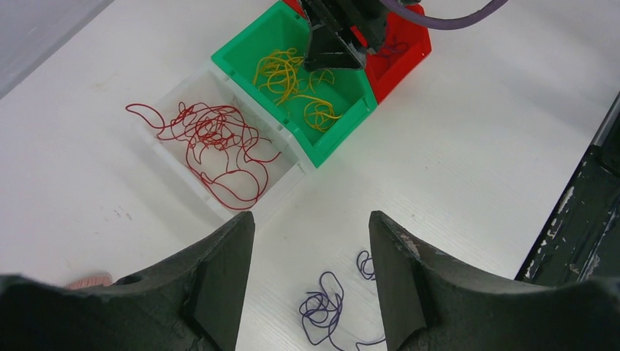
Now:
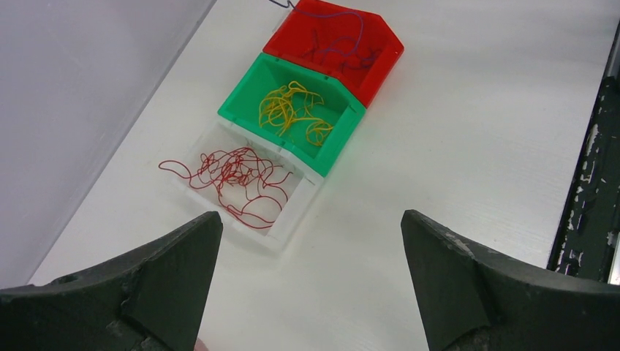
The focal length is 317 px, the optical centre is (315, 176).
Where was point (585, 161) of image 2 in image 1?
[555, 218]
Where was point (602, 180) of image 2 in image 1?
[563, 239]
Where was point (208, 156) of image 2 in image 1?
[187, 106]
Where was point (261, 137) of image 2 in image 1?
[261, 105]
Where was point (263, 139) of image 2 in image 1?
[263, 109]
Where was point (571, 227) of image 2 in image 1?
[528, 275]
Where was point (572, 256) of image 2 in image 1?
hidden
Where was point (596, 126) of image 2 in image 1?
[572, 188]
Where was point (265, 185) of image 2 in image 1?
[248, 159]
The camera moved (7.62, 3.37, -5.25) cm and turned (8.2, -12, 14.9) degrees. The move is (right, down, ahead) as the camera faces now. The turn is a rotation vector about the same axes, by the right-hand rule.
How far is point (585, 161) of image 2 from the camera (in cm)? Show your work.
Same point in image 1: (555, 218)
Lens distortion: small
With the camera's turn undone = (555, 218) rotated by (-8.2, 12, -14.9) degrees = (697, 190)
Parallax in x = 697 - 585 = 112 px
Pixels from centre = 697 - 315 = 382 px
Depth = (focal length * move right - pixels from centre * move ahead) / parallax = (317 * 7.62 - 382 * (-5.25)) / 112 = (2415.54 - (-2005.5)) / 112 = 4421.04 / 112 = 39.5 cm
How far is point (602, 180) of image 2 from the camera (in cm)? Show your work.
Same point in image 1: (563, 239)
Lens distortion: small
With the camera's turn undone = (563, 239) rotated by (-8.2, 12, -14.9) degrees = (721, 213)
Parallax in x = 721 - 602 = 119 px
Pixels from centre = 721 - 315 = 406 px
Depth = (focal length * move right - pixels from centre * move ahead) / parallax = (317 * 7.62 - 406 * (-5.25)) / 119 = (2415.54 - (-2131.5)) / 119 = 4547.04 / 119 = 38.2 cm
